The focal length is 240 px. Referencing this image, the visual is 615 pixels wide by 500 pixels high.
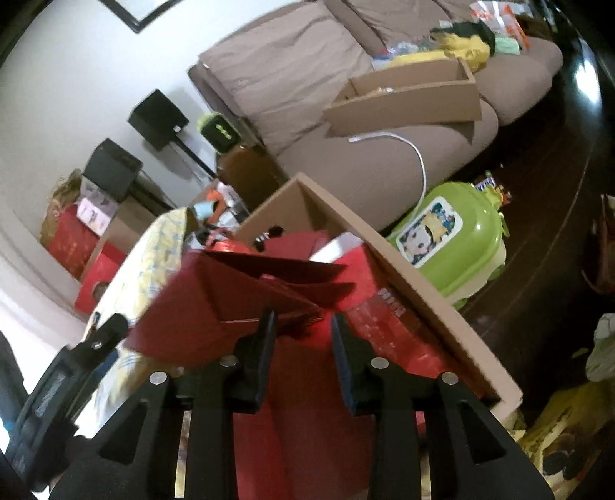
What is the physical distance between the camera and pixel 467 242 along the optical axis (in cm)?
33.5

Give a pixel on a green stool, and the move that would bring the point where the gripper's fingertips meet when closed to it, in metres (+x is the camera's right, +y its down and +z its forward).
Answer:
[454,239], offset (0.268, -0.065, 0.227)

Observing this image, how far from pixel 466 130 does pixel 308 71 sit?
524mm

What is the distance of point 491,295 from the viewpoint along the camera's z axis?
49.3 centimetres

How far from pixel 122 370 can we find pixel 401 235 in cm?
51.5

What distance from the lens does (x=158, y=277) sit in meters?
0.262

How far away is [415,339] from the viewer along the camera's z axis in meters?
0.170

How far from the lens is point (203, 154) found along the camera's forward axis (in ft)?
3.299

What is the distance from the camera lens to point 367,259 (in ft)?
0.732

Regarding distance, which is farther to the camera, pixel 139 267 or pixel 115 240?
pixel 115 240

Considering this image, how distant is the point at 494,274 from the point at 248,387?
53.9cm

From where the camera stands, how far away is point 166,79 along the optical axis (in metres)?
0.717

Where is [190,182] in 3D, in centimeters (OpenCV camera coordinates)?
(-56.0, -36.4, 106.0)

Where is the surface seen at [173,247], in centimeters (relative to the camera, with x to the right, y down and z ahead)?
(-19.9, -1.2, 32.9)

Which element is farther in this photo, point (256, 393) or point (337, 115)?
point (337, 115)

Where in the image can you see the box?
(404,277)

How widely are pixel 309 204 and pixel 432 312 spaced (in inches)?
11.61

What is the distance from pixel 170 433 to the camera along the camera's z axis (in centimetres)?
4.8

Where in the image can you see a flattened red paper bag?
[231,292]

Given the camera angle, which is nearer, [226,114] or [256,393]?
[256,393]
